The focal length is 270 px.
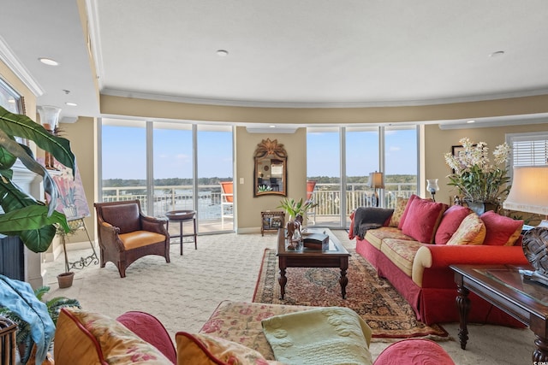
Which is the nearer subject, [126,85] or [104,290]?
[104,290]

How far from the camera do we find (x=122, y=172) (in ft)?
16.7

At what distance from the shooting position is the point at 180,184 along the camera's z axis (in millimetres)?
5609

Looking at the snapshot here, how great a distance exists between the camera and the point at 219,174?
5898 mm

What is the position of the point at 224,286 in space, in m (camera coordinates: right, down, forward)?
(-0.56, 1.19, 3.06)

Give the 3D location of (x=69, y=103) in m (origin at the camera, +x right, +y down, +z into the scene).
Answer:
(-2.82, -1.09, 3.71)

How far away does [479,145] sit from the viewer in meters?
3.52

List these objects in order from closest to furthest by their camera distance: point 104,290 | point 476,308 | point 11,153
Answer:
point 11,153 → point 476,308 → point 104,290

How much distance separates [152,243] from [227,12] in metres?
2.96

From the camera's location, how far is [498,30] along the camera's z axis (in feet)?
8.96

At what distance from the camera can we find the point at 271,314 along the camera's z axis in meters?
1.45

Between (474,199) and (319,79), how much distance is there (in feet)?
9.00

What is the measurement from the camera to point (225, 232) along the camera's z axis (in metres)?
5.91

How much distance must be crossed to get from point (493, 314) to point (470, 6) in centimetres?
259

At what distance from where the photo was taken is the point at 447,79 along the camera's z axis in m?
4.09

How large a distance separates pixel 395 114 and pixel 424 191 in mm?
1852

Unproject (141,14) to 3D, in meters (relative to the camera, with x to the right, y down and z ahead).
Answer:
(-1.18, -1.51, 2.40)

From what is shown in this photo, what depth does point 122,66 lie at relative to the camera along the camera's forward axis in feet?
11.4

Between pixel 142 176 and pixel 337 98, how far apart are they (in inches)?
159

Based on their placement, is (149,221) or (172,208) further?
(172,208)

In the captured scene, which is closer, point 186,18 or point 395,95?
point 186,18

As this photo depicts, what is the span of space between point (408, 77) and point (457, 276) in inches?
124

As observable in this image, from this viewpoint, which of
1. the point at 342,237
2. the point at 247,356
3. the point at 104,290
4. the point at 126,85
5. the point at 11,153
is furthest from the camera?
the point at 342,237
